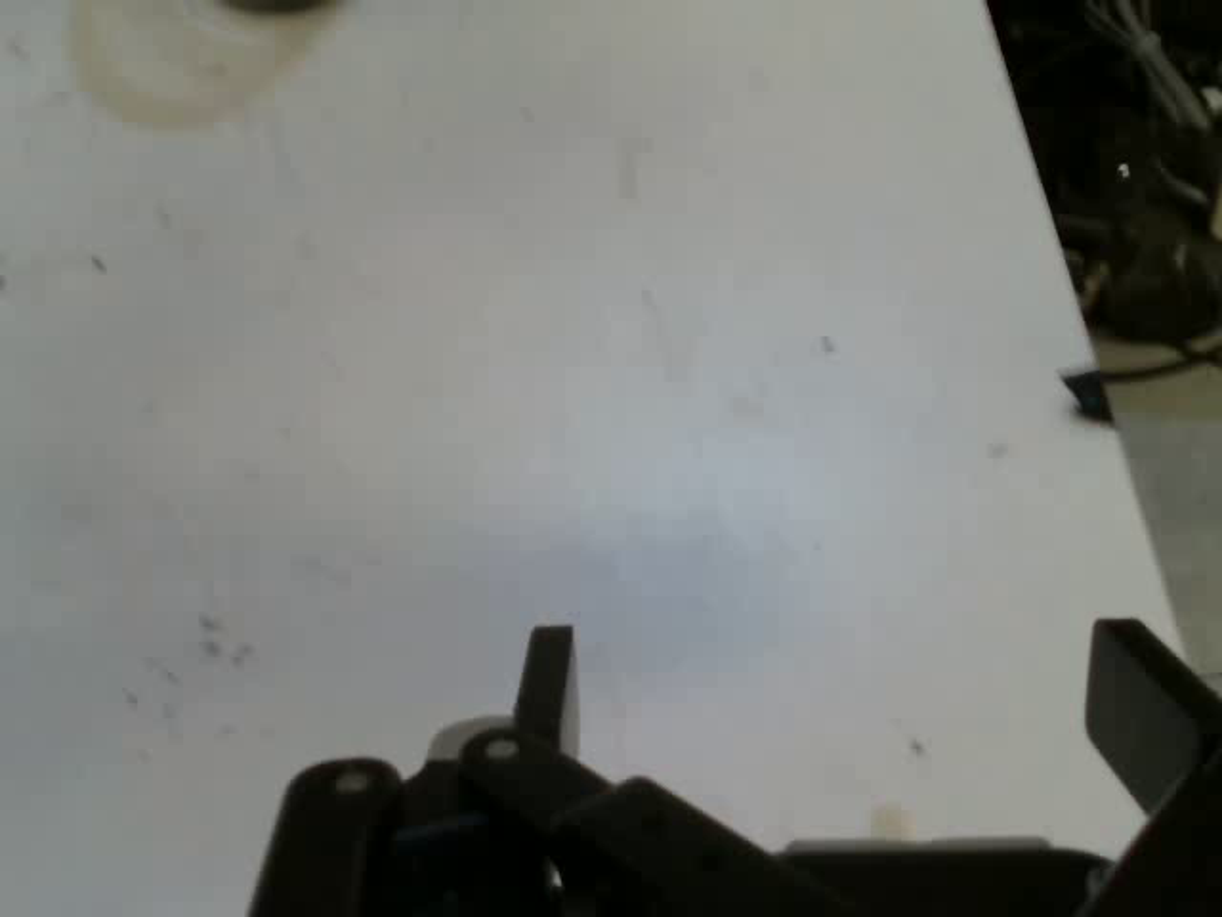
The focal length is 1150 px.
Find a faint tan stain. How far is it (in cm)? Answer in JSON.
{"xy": [170, 65], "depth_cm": 34.2}
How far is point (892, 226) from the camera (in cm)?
32.8
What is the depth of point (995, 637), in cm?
29.8
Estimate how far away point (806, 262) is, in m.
0.326
